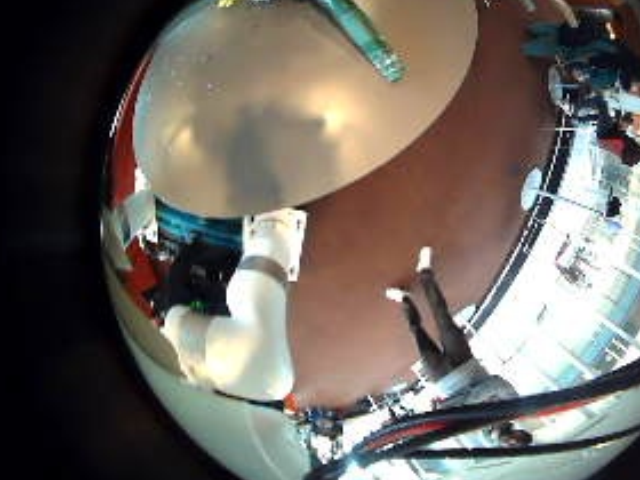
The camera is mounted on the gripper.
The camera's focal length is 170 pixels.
The nearer to the camera, of the point at [332, 218] and the point at [321, 193], is the point at [321, 193].
The extra depth of the point at [394, 350] over the point at [520, 190] is 1100 mm.
Out of the point at [440, 316] and the point at [346, 364], the one further from the camera is the point at [346, 364].
The Euclidean distance from the point at [394, 350] to the point at [332, 218] measures 2079 mm.
Measured in 3D, the distance from the point at [442, 318] to the point at [440, 316] is 24 mm.
